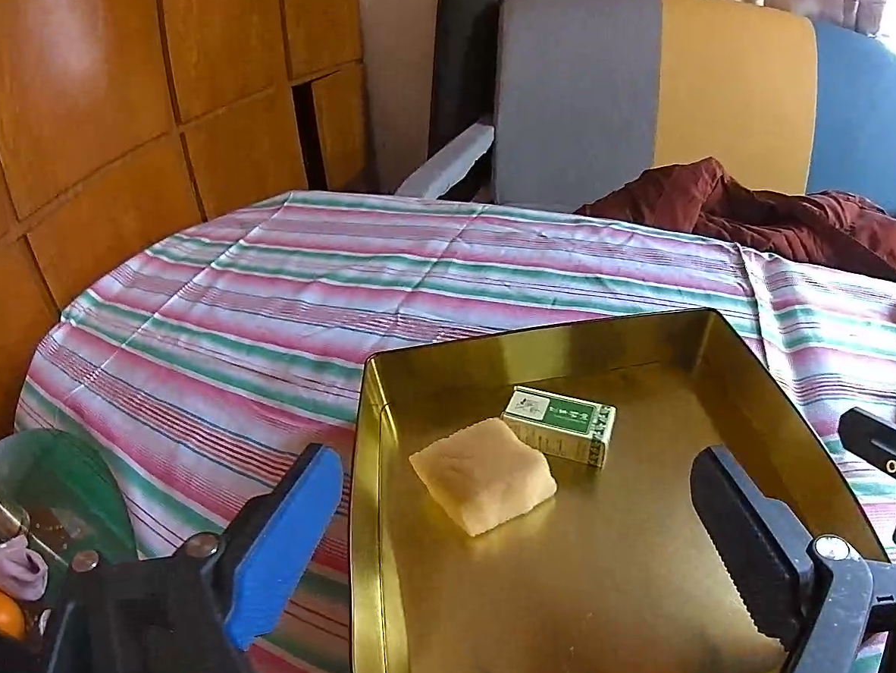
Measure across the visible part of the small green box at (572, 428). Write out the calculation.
True size ≈ 7.3 cm
Edge pixels: (503, 410), (610, 439)
Size in pixels = √((610 - 503)² + (439 - 410)²) = 111 px
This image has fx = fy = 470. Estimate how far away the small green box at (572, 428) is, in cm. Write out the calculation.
Depth = focal length · true size / size in pixels = 470 · 7.3 / 111 = 30.9 cm
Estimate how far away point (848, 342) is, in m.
0.394
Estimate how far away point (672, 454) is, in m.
0.307
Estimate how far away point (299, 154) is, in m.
1.075
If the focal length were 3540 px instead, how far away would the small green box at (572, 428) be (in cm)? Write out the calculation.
Depth = focal length · true size / size in pixels = 3540 · 7.3 / 111 = 232.8 cm
